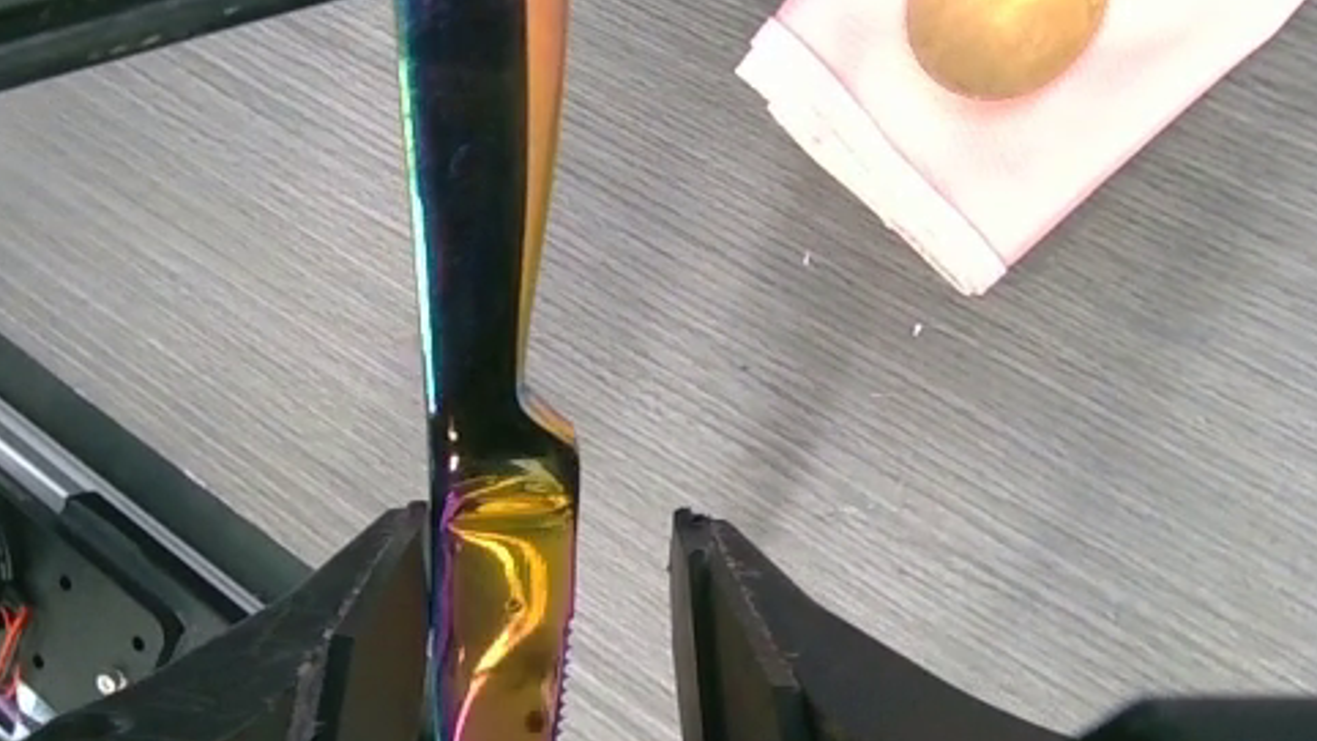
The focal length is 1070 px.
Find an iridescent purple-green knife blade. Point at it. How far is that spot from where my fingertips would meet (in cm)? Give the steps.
Where the fingertips would meet: at (557, 544), depth ≈ 14.9 cm
Iridescent purple-green knife blade: at (484, 34), depth ≈ 10.5 cm
Forward = object depth - fingertip depth = 10.5 - 14.9 = -4.4 cm
Right of the fingertips ≈ -0.6 cm
Down from the fingertips ≈ -5.5 cm
Distance = sqrt(forward^2 + right^2 + down^2) = sqrt((-4.4)^2 + (-0.6)^2 + (-5.5)^2) = 7.1 cm
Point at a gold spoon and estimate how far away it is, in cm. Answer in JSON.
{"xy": [1006, 4], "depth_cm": 23.3}
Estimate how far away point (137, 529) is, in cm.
40.8
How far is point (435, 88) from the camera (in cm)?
10.7
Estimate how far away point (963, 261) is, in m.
0.250
